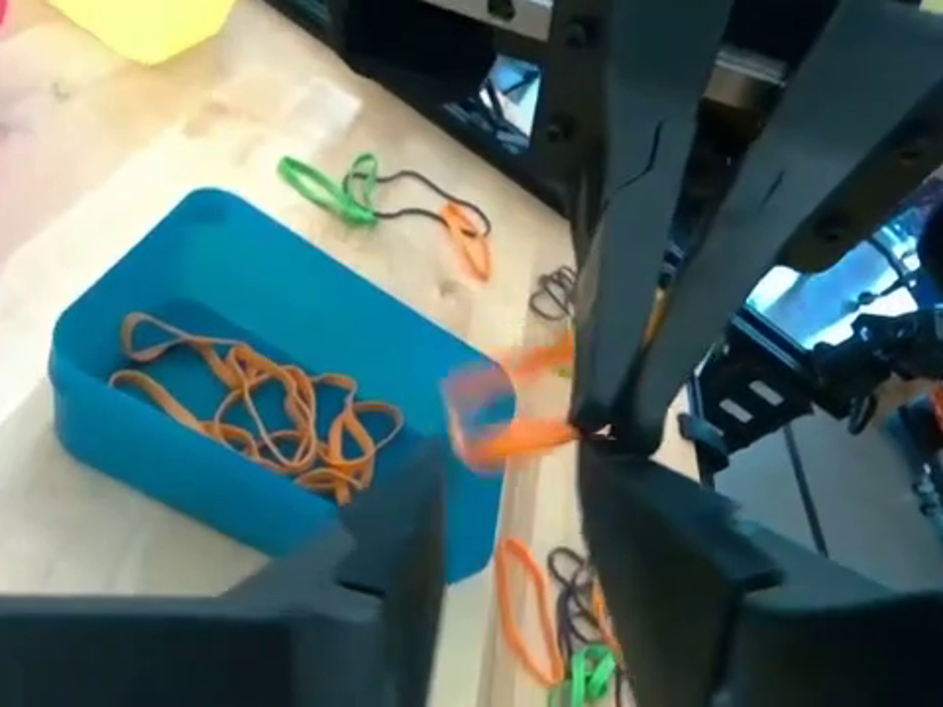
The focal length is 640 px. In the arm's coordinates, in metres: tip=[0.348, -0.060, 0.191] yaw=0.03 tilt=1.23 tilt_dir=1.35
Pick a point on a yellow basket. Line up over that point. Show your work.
Yellow basket: pixel (148, 30)
Where the gripper would land: (512, 470)
Error right in the image ≈ -0.147 m
Error up in the image ≈ 0.372 m
Image right, in the arm's axes = (cos(yaw), sin(yaw)) = (cos(0.03), sin(0.03)) = (1.000, 0.030)
Image up, in the arm's axes = (-sin(yaw), cos(yaw)) = (-0.030, 1.000)
Move = error right × image right + error up × image up = -0.147 × (1.000, 0.030) + 0.372 × (-0.030, 1.000) = (-0.158, 0.368) m
New position = tip + move = (0.348, -0.060) + (-0.158, 0.368) = (0.190, 0.308) m
Distance to move = √((-0.158)² + 0.368²) = 0.400 m
Lined up already (within 0.02 m)? 0.400 ≥ 0.02, so no
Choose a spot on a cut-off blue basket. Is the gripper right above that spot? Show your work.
Cut-off blue basket: pixel (222, 273)
Where the gripper would land: (512, 470)
Error right in the image ≈ -0.046 m
Error up in the image ≈ 0.195 m
Image right, in the arm's axes = (cos(yaw), sin(yaw)) = (cos(0.03), sin(0.03)) = (1.000, 0.030)
Image up, in the arm's axes = (-sin(yaw), cos(yaw)) = (-0.030, 1.000)
Move = error right × image right + error up × image up = -0.046 × (1.000, 0.030) + 0.195 × (-0.030, 1.000) = (-0.052, 0.194) m
New position = tip + move = (0.348, -0.060) + (-0.052, 0.194) = (0.296, 0.134) m
Distance to move = √((-0.052)² + 0.194²) = 0.201 m
Lined up (within 0.02 m)? 0.201 ≥ 0.02, so no
